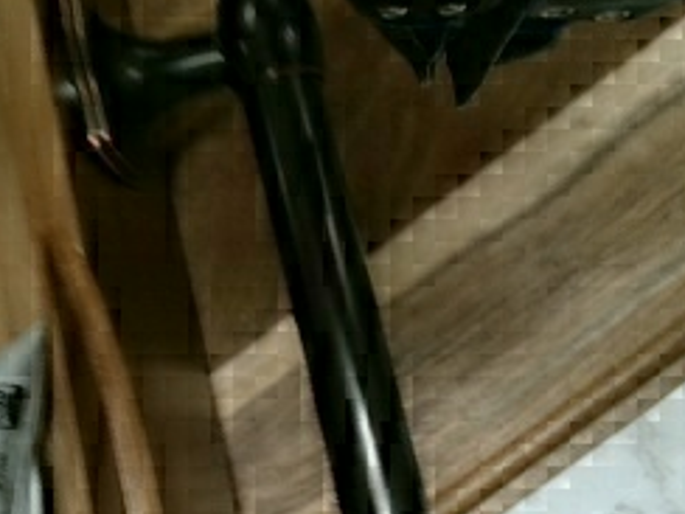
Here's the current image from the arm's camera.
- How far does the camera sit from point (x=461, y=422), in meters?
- Looks like 0.280m.
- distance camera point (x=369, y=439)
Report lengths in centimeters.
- Close to 21.4cm.
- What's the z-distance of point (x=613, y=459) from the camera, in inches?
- I'd say 11.4in.
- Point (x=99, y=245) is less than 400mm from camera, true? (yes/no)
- yes
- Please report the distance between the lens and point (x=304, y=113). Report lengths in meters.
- Maybe 0.227m.
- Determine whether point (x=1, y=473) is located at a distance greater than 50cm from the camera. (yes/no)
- no
